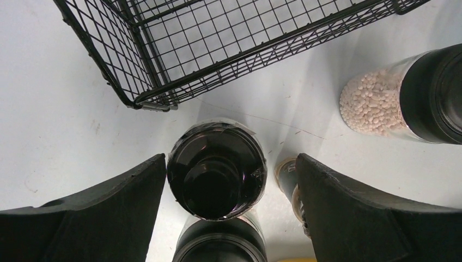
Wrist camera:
(1) To stop the black cap seen at <430, 95> from being pushed sideways into the jar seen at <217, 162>, which side of the black cap seen at <430, 95> should a stopper go on, left or right, as the camera sees it? Format: JSON
Solution: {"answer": "left"}
(2) In pixel coordinates with the origin at the top-left and y increasing downward, which has the larger y value: the jar or the black cap seen at <430, 95>? Format: JSON
Solution: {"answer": "the jar"}
(3) Which way should the camera turn, right or left, for the black cap seen at <430, 95> to still be visible after whatever is at the centre of the current view has left the frame? Format: JSON
Solution: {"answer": "right"}
(4) If your eyes travel down the frame, which of the jar or the black cap seen at <430, 95> is the final one they meet? Format: JSON
Solution: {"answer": "the jar"}
